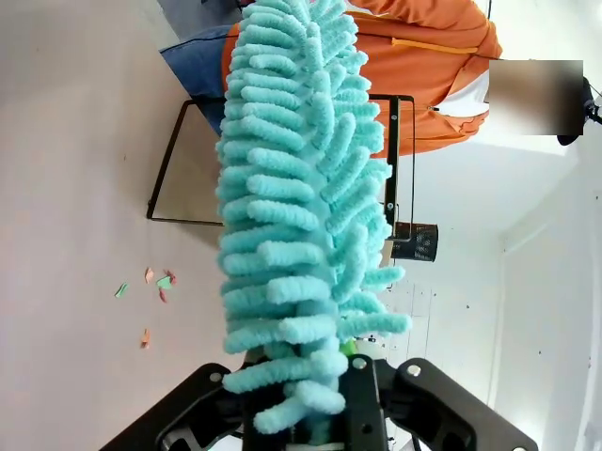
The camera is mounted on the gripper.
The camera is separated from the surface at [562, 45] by 134 centimetres.
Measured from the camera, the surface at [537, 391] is 228 centimetres away.
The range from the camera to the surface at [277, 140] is 11 centimetres.
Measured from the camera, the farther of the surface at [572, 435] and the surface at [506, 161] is the surface at [506, 161].
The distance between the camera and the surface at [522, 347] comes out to 280 centimetres.
